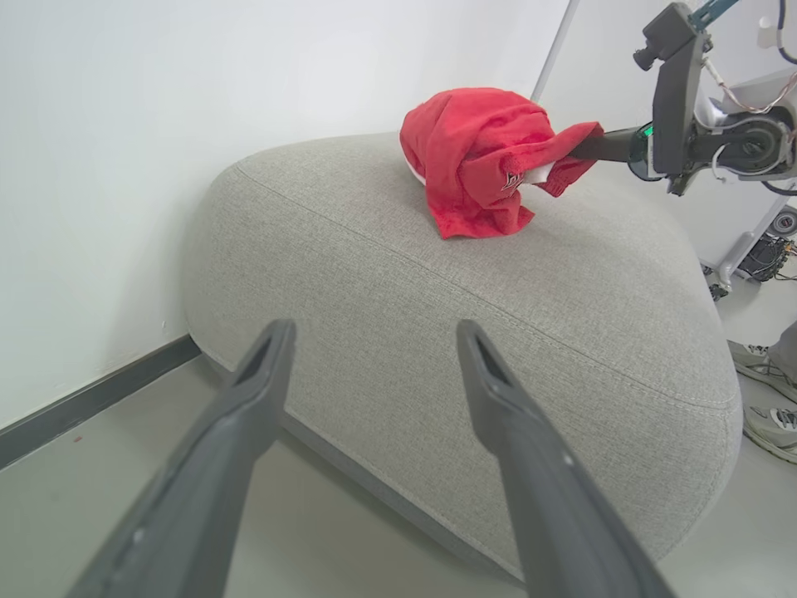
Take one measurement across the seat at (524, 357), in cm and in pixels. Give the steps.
True size ≈ 50.1 cm
Edges: (239, 161), (720, 493)
Apparent size = √((720 − 239)² + (493 − 161)²) = 584 px
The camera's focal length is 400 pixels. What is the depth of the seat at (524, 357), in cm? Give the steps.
Depth = focal length × true size / apparent size = 400 × 50.1 / 584 = 34.3 cm
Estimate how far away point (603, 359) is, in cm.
29.5
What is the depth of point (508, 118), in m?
0.318
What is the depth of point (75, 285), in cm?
38.9
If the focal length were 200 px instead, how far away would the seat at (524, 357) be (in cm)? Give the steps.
Depth = focal length × true size / apparent size = 200 × 50.1 / 584 = 17.2 cm
